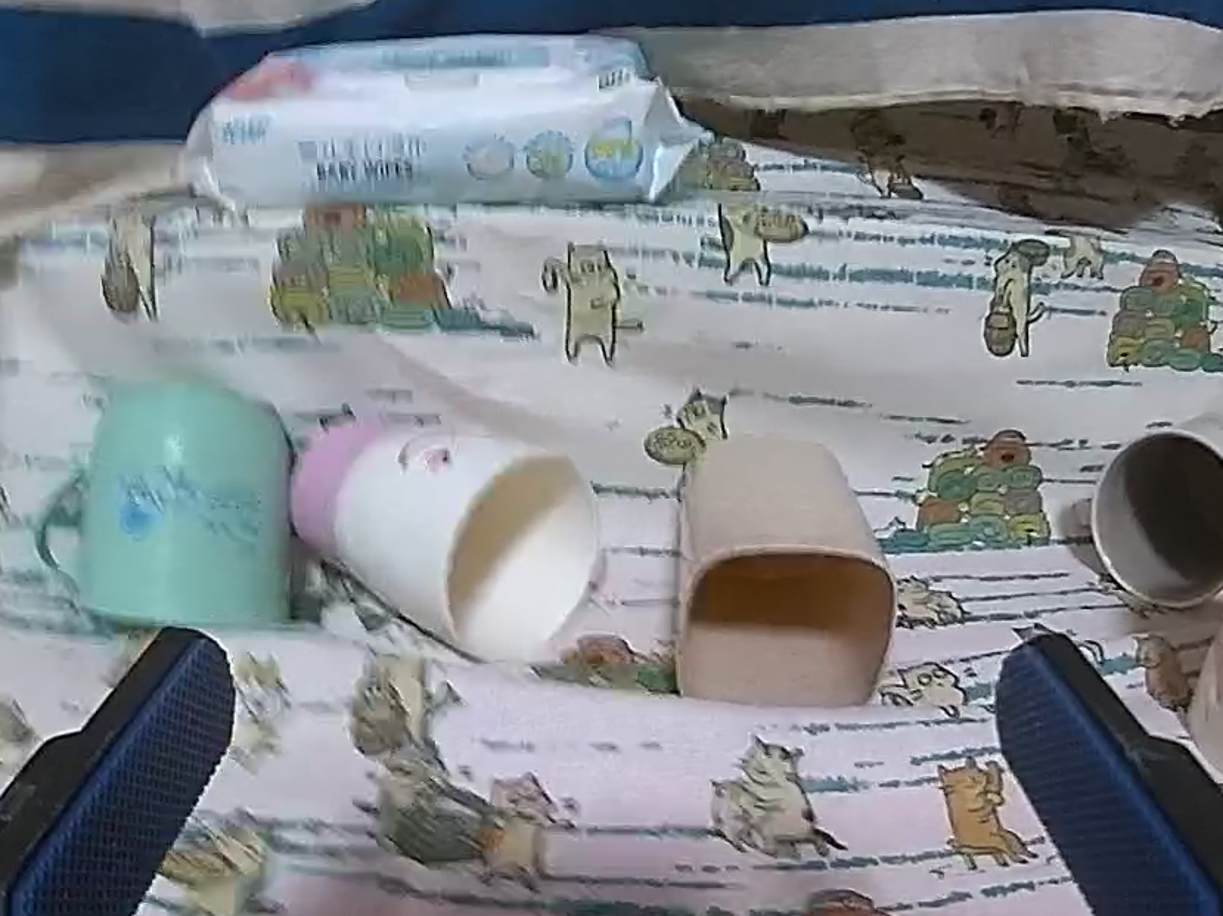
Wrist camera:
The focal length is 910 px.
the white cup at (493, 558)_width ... 6.9 centimetres
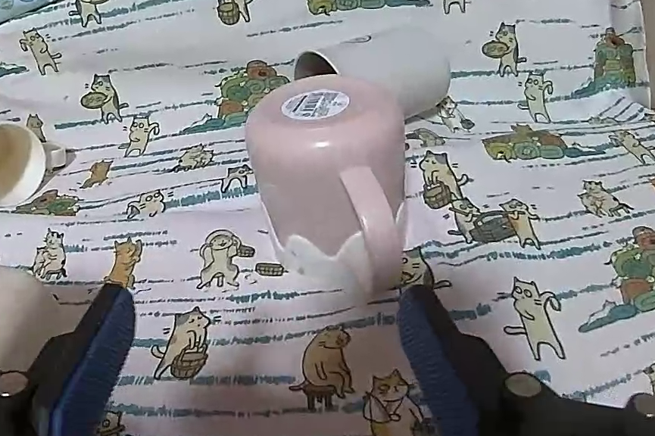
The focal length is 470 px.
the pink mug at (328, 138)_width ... 7.3 centimetres
